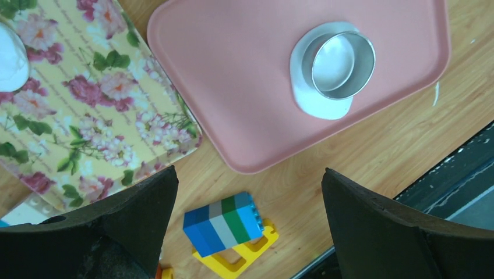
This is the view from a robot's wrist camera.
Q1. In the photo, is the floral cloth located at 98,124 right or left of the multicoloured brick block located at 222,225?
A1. left

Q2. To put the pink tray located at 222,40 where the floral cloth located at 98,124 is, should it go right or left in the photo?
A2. left

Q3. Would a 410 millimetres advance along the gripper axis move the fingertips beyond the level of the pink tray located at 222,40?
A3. yes

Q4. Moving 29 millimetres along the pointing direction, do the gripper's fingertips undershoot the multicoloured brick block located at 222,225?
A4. yes

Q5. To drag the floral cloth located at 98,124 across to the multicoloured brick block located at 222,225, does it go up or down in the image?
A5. down

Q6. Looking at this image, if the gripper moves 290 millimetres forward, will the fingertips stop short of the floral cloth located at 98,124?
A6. no

